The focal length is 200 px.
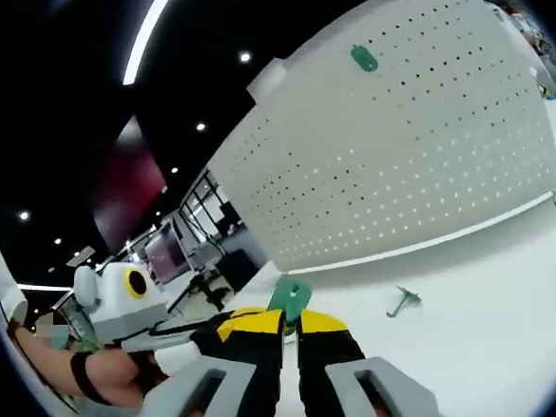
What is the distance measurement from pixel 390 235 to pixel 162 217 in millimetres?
7253

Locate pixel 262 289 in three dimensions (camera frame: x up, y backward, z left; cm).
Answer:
(-23.1, -54.3, 4.6)

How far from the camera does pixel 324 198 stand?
1.182 ft

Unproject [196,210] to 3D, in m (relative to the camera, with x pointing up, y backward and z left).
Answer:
(-0.042, -5.837, 2.518)

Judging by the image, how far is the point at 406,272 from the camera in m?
0.26

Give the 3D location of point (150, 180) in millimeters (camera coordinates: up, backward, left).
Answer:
(99, -595, 444)

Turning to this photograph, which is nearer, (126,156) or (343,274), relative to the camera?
(343,274)

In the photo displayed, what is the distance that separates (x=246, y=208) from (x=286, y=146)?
0.21m

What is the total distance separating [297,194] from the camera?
1.283 feet

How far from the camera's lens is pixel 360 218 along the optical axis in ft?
1.10

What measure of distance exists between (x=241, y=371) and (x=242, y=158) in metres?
0.42

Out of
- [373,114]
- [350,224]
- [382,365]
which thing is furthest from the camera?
[350,224]

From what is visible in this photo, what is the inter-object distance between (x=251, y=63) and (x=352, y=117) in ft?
10.29

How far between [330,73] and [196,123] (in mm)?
3726

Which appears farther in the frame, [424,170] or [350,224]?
[350,224]

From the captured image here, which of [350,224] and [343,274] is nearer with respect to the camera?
[350,224]

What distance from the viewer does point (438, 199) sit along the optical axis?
0.774ft

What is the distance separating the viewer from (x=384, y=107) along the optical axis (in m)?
0.23

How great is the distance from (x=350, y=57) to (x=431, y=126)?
0.497 feet

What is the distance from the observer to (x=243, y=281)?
261.9cm

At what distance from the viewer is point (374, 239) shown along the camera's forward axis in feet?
1.10

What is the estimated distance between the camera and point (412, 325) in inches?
6.77

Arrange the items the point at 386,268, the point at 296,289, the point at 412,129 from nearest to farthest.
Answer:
the point at 296,289, the point at 412,129, the point at 386,268
